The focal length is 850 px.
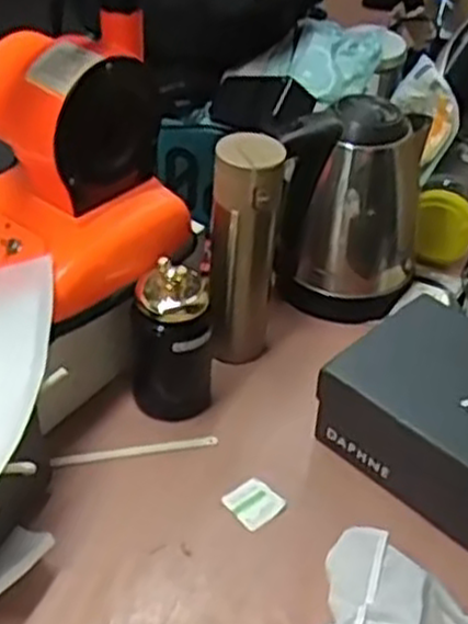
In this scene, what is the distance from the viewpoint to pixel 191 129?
968 millimetres

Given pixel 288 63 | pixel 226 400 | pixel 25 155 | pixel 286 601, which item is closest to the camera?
pixel 286 601

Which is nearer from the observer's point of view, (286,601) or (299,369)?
(286,601)

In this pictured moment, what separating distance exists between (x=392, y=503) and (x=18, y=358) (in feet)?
1.17

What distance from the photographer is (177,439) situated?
0.81 metres

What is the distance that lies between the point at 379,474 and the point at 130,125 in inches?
15.17

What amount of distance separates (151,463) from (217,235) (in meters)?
0.22

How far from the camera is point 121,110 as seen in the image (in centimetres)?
74.3

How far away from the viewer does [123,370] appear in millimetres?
837

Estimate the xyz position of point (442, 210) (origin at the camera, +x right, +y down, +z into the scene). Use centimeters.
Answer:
(24.2, -11.8, 98.8)

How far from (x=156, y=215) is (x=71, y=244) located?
0.09 metres

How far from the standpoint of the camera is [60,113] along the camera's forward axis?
2.321 ft

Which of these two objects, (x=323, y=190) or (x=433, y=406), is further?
(x=323, y=190)

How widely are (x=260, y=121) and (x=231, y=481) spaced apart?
404 millimetres

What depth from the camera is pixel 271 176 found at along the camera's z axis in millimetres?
758

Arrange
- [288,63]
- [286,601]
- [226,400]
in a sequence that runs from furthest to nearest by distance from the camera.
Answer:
[288,63], [226,400], [286,601]

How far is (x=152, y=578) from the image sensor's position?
27.38 inches

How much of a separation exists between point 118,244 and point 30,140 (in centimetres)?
11.5

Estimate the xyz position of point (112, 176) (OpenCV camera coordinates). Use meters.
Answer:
(-0.110, -0.123, 0.776)

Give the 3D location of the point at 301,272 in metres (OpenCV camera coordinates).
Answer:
(0.074, -0.043, 0.930)

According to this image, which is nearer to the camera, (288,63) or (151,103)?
(151,103)

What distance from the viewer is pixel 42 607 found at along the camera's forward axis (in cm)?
67.1

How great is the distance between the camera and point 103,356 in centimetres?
82.9
